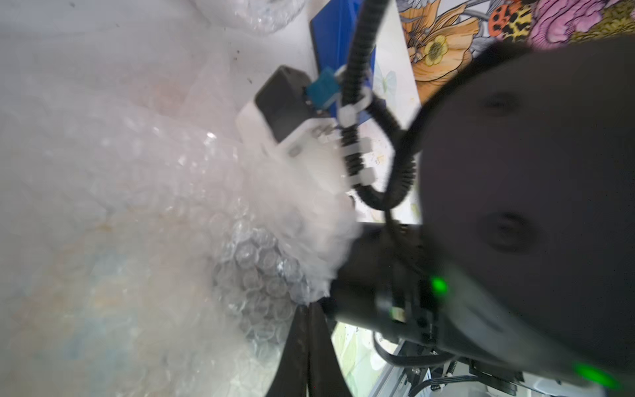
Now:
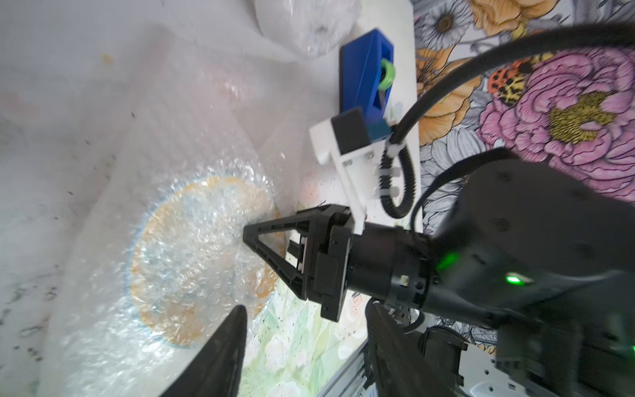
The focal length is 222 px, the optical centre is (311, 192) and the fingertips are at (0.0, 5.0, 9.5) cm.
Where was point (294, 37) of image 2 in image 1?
[232, 6]
